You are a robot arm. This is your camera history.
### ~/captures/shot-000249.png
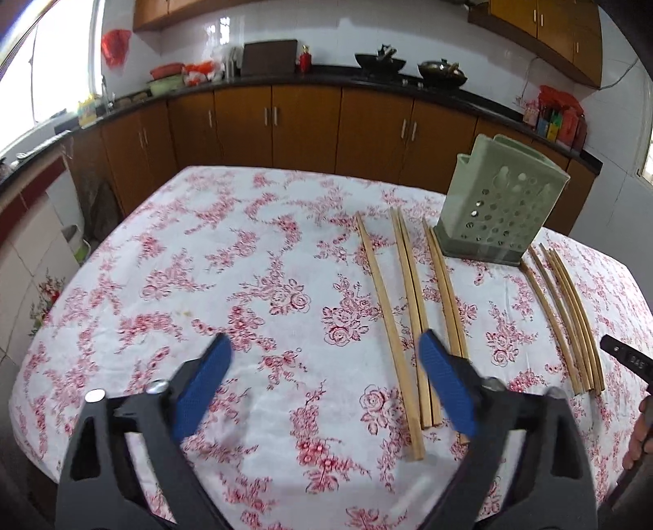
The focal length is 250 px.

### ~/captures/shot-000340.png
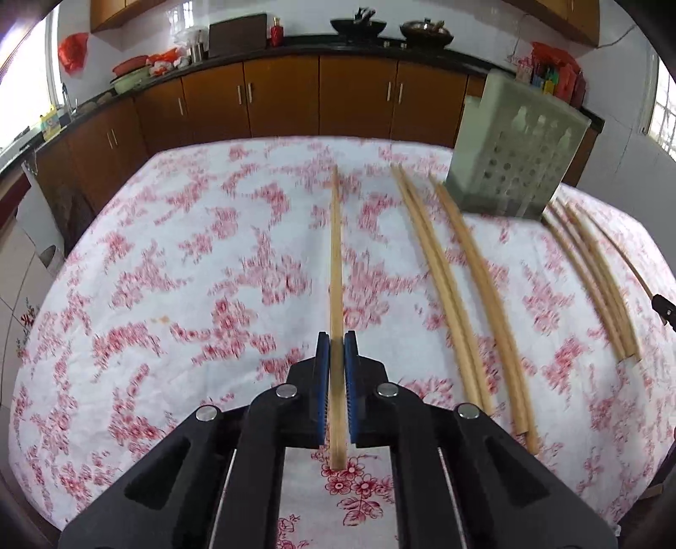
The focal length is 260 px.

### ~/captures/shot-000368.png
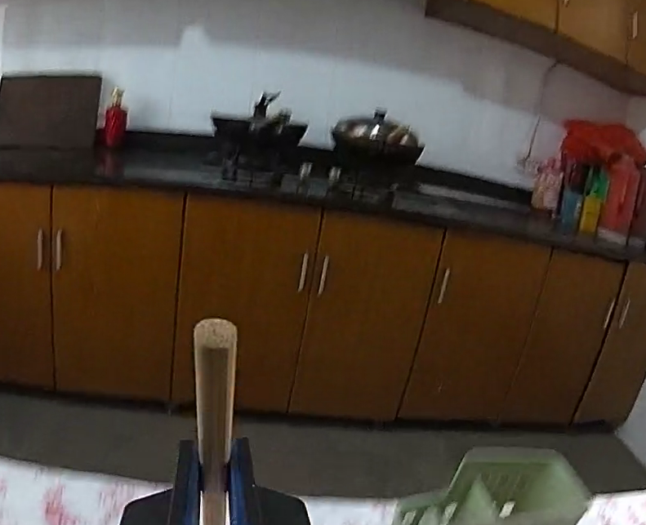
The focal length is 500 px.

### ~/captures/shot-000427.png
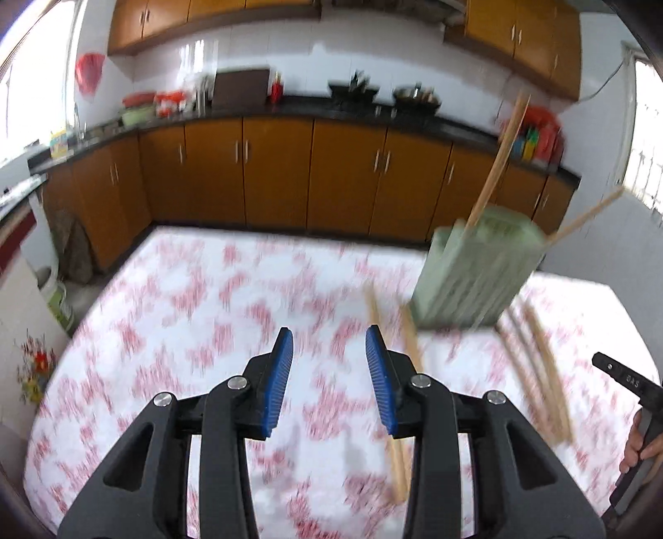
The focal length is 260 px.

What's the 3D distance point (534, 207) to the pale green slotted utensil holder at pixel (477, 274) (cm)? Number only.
172.6
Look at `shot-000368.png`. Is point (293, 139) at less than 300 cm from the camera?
Yes
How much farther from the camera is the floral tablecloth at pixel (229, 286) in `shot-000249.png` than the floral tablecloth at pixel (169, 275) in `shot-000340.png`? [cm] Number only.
4.3
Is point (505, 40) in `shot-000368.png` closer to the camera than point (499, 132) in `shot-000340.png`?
No
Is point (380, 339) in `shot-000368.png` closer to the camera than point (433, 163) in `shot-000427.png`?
No
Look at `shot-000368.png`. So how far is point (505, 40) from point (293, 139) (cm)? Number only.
110.2
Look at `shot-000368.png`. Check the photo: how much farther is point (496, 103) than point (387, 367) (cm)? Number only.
39.5
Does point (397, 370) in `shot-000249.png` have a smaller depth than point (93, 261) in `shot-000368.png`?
Yes
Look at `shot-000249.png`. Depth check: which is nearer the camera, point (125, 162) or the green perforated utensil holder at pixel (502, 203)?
green perforated utensil holder at pixel (502, 203)
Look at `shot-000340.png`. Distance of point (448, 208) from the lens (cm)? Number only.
22.9
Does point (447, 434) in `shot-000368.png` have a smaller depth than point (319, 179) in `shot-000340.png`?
No
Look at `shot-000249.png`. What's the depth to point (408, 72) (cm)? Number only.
132.0
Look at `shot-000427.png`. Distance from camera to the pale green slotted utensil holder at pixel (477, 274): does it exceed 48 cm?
No
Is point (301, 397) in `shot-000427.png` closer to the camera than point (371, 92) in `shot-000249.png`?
Yes
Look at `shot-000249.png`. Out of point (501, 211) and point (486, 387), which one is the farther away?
point (501, 211)
